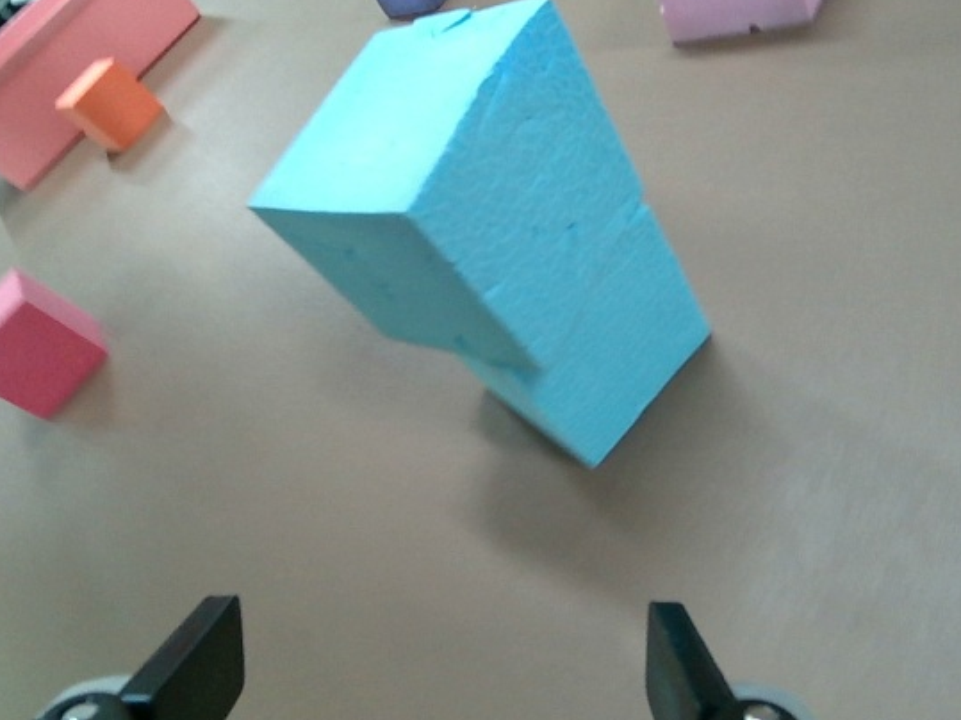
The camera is 18.9 centimetres above the table.
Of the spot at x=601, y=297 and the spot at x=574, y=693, the spot at x=574, y=693 is lower.
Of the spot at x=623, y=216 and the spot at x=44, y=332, the spot at x=623, y=216 is higher.
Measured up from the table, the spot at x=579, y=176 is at 8.9 centimetres.
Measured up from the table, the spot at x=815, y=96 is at 0.0 centimetres.
